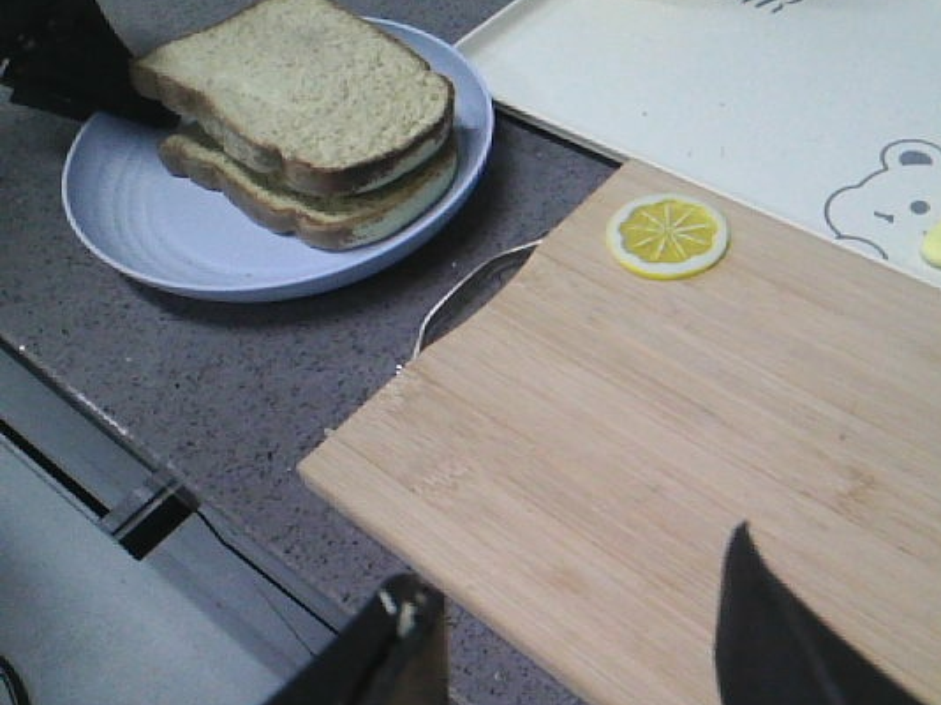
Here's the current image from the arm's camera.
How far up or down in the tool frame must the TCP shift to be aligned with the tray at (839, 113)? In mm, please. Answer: The up/down offset of the tray at (839, 113) from the tool axis, in the end effector's frame, is 46 mm up.
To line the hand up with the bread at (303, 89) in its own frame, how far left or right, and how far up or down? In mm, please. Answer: The gripper should go 134 mm left and 60 mm up.
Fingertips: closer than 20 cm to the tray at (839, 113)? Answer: No.
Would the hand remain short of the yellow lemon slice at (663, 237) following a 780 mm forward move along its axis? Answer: No.
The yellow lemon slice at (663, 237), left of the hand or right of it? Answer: Should be right.
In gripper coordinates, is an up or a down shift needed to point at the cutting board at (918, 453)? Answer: It's down in the gripper's frame.
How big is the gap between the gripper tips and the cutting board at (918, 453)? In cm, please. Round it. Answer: 26 cm, roughly.
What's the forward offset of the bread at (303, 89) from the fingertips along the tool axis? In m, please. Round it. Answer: The bread at (303, 89): 0.37 m.
